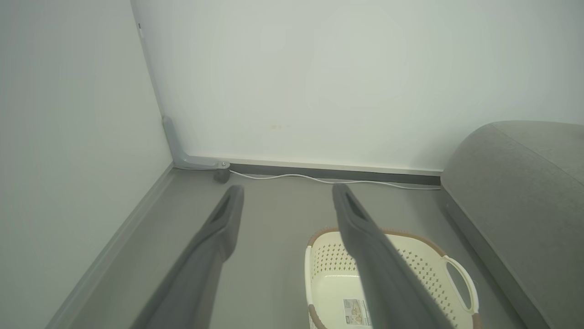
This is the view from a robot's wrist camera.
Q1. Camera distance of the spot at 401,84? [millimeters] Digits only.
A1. 686

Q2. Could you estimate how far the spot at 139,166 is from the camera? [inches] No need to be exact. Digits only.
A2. 26

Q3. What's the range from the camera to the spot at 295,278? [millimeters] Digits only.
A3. 562

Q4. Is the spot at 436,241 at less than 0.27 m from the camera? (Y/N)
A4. N

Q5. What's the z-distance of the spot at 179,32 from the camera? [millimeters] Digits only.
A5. 619

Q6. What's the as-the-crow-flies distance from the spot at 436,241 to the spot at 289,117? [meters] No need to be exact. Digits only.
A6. 0.61

